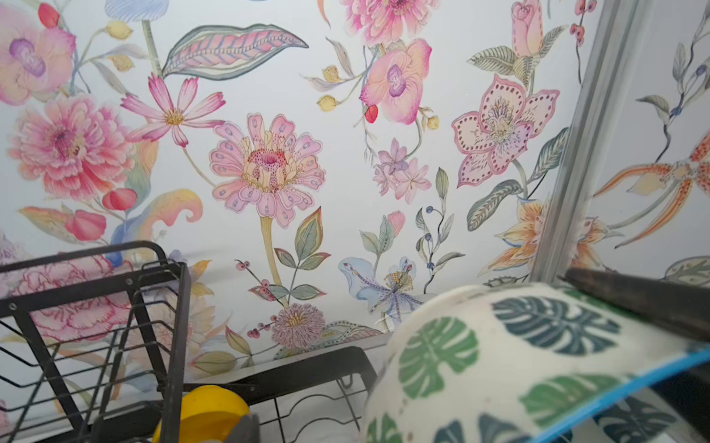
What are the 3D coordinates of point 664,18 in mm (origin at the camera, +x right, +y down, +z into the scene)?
(387, -237, 465)

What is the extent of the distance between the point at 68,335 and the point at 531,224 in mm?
754

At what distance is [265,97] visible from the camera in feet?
1.364

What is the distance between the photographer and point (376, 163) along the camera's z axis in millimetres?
496

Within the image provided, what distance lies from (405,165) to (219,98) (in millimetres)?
266

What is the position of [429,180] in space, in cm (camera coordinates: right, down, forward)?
(11.3, -5.8, 53.3)

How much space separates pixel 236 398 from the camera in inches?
14.25

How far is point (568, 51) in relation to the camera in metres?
0.513

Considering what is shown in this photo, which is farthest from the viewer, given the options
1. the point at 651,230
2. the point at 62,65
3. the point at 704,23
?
the point at 651,230

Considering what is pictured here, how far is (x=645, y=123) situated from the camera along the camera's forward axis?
49.5 cm

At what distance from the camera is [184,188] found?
1.390ft

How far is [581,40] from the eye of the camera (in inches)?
20.14

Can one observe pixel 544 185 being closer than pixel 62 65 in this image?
No

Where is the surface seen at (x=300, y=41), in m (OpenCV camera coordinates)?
(-0.065, -0.196, 0.405)

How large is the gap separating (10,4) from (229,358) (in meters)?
0.473

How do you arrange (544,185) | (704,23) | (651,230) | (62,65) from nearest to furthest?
(62,65) → (704,23) → (651,230) → (544,185)

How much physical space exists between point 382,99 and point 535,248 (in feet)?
1.340

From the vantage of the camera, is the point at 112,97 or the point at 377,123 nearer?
the point at 112,97

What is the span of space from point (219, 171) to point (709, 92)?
0.594m

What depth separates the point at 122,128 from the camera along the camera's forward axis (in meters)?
0.377

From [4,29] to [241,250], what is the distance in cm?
31.9

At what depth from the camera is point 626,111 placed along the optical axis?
51.7 centimetres

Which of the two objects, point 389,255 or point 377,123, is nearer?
point 377,123
